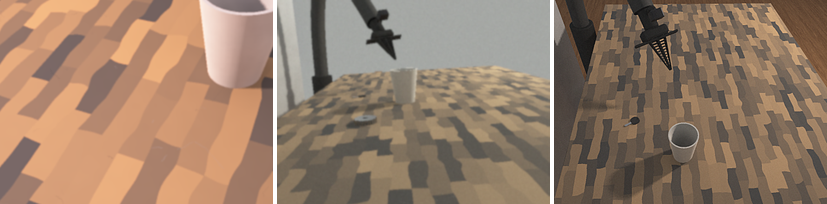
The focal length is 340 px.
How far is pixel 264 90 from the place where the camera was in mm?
308

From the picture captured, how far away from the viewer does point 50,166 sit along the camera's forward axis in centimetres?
28.0

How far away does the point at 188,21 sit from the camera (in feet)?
1.285

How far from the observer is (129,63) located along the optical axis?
1.166 feet
